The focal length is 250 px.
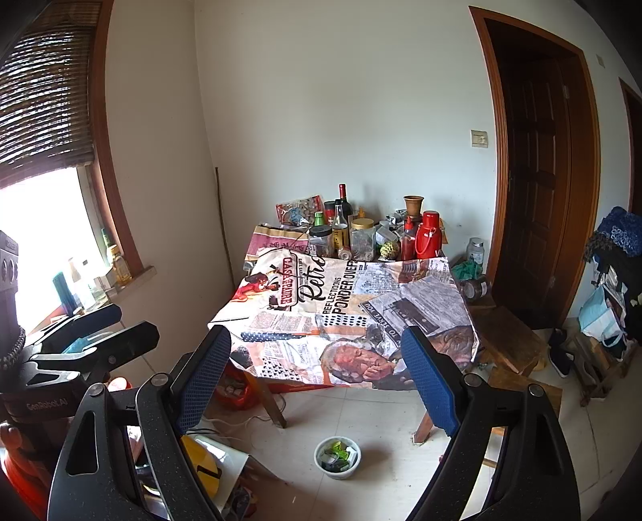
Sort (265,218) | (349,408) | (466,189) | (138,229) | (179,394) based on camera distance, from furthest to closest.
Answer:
1. (265,218)
2. (349,408)
3. (466,189)
4. (138,229)
5. (179,394)

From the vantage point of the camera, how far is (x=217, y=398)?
1117 millimetres

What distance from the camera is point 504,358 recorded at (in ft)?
2.296

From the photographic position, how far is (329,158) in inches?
44.78

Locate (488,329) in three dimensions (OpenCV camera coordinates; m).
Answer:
(0.763, 0.282, 0.853)

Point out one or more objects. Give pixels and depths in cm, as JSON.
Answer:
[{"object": "newspaper-print cloth", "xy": [345, 309], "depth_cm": 72.1}, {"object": "red flask", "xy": [428, 237], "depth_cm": 83.1}, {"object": "small white bowl", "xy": [337, 473], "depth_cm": 67.4}]

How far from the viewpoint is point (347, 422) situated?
104.4cm

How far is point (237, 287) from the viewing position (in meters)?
1.567

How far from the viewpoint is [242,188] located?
1320 mm

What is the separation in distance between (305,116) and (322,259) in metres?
0.723

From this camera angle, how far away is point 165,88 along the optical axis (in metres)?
0.832

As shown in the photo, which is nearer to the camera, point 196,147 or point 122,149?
point 122,149

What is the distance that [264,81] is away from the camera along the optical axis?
100.4cm

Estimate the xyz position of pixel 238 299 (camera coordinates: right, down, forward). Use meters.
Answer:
(-0.265, 0.122, 0.837)

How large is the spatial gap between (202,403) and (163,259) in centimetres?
112.4

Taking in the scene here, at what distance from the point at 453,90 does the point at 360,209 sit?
2.551 feet

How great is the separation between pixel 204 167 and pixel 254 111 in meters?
0.424

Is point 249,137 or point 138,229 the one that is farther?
point 249,137
